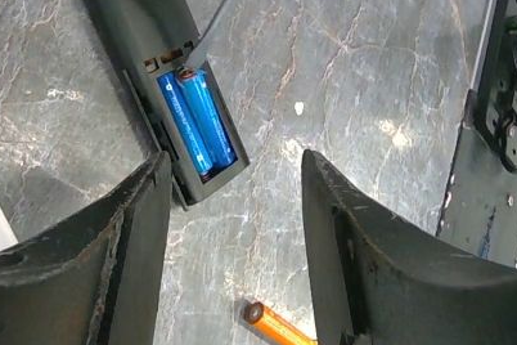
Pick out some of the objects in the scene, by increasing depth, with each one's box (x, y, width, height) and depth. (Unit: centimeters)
1. blue battery: [176, 68, 61, 101]; 19.9 cm
2. blue battery: [158, 72, 55, 106]; 19.9 cm

